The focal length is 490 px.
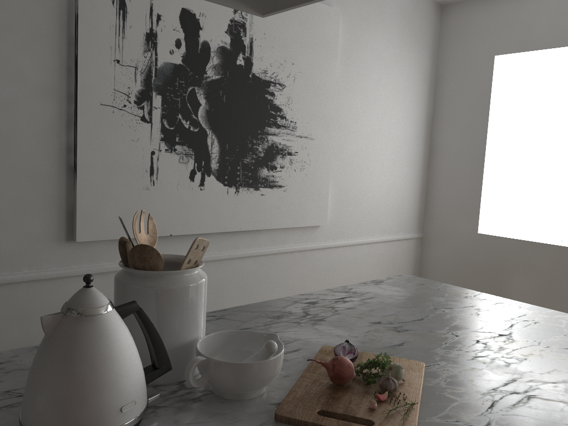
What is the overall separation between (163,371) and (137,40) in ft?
5.81

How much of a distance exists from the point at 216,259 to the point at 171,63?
1.01m

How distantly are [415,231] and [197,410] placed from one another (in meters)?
3.28

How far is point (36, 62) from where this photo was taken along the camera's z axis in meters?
1.96

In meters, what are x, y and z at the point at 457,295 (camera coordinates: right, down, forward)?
(0.58, 0.27, 1.63)

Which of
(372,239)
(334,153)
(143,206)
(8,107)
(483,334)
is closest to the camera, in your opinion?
(483,334)

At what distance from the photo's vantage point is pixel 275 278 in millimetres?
2939

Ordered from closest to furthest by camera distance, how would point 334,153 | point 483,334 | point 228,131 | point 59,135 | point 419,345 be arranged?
point 419,345, point 483,334, point 59,135, point 228,131, point 334,153

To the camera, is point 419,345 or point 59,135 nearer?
point 419,345

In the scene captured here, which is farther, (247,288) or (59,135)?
(247,288)

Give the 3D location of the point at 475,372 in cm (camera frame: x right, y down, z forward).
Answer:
(40, 33, 102)

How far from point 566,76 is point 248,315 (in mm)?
3266

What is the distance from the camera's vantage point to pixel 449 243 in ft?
12.3

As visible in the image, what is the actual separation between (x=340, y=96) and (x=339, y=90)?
0.04 metres

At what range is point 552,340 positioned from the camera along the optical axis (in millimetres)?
1242

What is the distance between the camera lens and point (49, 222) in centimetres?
206

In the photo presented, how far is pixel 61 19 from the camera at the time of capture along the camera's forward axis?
6.56 ft

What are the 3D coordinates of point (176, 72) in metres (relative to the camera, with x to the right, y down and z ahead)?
(-0.51, -0.66, 2.32)

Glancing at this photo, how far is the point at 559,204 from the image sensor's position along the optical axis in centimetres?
354

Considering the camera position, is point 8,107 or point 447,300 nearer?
point 447,300

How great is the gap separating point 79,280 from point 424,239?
2677 millimetres

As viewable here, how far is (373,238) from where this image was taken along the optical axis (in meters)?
3.51

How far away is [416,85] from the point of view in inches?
144
